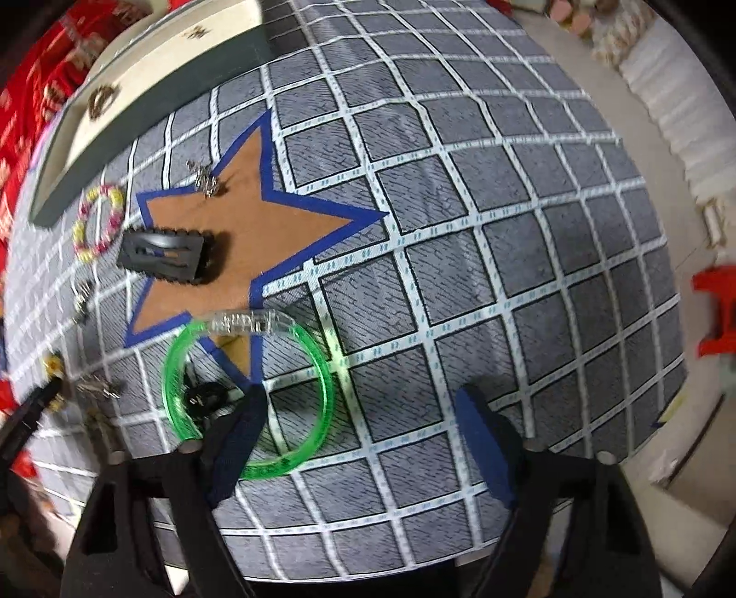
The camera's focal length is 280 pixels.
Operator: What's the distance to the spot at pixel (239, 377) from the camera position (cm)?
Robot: 12.3 centimeters
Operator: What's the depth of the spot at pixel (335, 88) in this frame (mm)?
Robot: 125 millimeters
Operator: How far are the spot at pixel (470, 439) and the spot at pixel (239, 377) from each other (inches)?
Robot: 4.1 inches
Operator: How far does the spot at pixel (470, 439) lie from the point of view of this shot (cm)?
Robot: 9.2 centimeters
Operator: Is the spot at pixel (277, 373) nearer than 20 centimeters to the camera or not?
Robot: yep
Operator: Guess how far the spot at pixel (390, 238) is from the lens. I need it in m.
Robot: 0.120 meters
